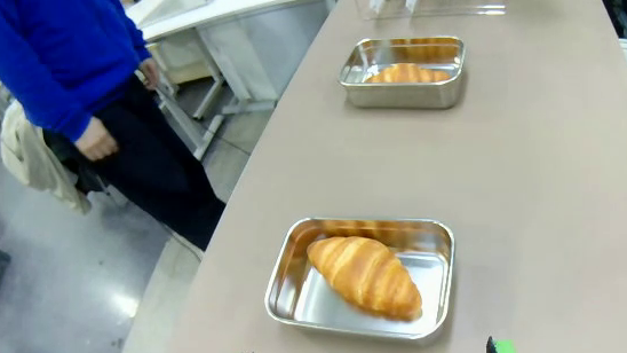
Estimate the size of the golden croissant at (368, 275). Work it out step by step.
Real span ≈ 12.4 cm
Opposite edges: (331, 238), (412, 319)
Span in pixels = √((412 - 331)² + (319 - 238)²) = 115 px
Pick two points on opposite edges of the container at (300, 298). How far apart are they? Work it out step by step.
Real span ≈ 12.1 cm
Opposite edges: (353, 333), (367, 221)
Span in pixels = √((367 - 353)² + (333 - 221)²) = 113 px
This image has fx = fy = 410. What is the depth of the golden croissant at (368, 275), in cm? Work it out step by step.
Depth = focal length × real span / span in pixels = 410 × 12.4 / 115 = 44.2 cm
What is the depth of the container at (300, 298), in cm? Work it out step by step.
Depth = focal length × real span / span in pixels = 410 × 12.1 / 113 = 43.9 cm
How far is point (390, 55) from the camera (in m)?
0.649
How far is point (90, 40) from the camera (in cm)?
63.1
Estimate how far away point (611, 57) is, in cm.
56.6
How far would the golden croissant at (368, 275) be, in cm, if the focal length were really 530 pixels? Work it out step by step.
Depth = focal length × real span / span in pixels = 530 × 12.4 / 115 = 57.1 cm
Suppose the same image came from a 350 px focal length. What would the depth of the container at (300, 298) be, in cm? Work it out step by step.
Depth = focal length × real span / span in pixels = 350 × 12.1 / 113 = 37.5 cm
